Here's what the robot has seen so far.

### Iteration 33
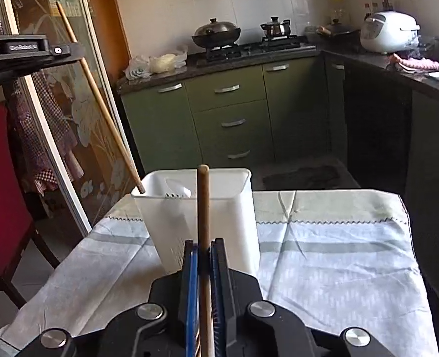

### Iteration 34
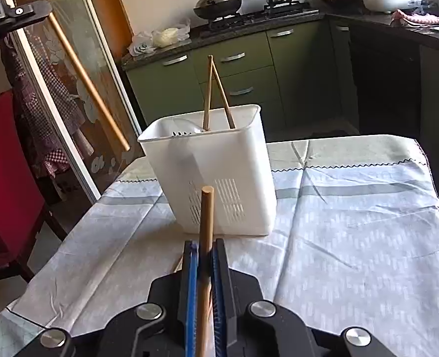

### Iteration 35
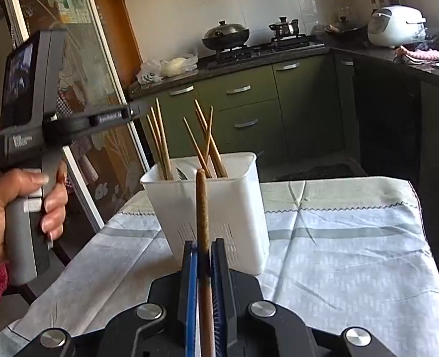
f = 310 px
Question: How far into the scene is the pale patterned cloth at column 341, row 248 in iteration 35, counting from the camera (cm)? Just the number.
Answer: 41.1

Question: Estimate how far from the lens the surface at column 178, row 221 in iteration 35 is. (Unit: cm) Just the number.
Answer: 40.0

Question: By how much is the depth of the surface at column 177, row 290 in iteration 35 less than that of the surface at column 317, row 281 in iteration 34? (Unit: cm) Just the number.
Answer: 22.0

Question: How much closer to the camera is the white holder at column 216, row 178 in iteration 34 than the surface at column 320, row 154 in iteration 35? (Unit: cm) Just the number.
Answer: 167.7

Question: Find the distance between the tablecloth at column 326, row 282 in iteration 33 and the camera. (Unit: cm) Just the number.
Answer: 38.8

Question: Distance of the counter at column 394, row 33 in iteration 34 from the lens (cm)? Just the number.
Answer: 96.0

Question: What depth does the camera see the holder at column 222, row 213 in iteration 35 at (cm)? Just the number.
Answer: 36.6

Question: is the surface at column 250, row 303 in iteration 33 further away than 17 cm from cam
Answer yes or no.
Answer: No

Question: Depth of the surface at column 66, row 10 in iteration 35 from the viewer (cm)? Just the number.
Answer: 115.2

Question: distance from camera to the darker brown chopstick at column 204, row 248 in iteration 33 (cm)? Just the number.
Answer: 12.3

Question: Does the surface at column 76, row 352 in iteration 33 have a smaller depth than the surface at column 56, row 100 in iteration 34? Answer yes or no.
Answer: Yes

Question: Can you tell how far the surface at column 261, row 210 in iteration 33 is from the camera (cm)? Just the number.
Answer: 56.5

